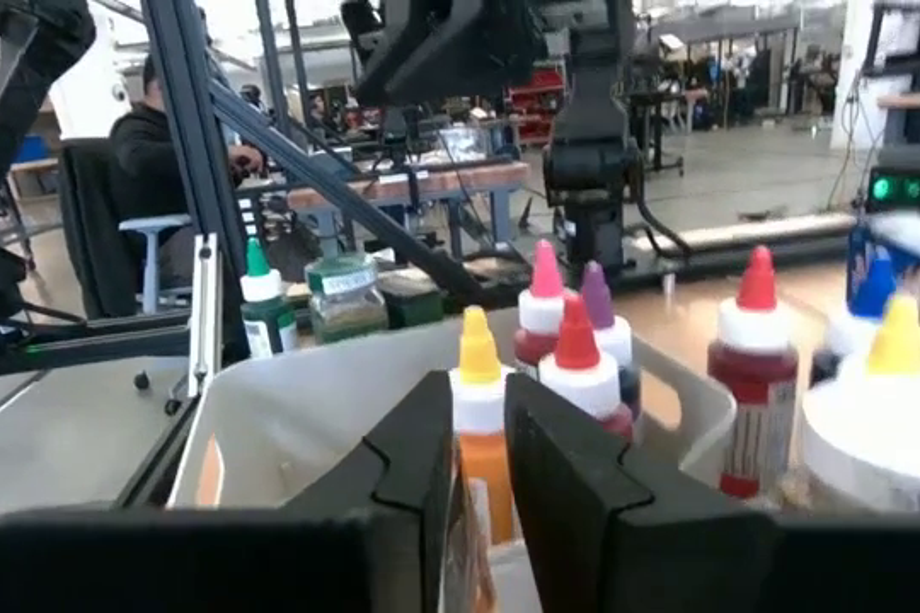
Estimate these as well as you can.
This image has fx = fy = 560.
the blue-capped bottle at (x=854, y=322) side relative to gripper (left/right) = right
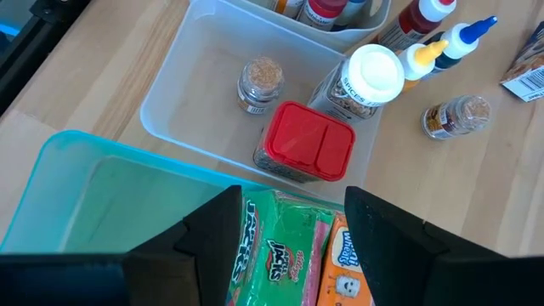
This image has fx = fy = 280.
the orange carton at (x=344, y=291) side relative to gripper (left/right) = right
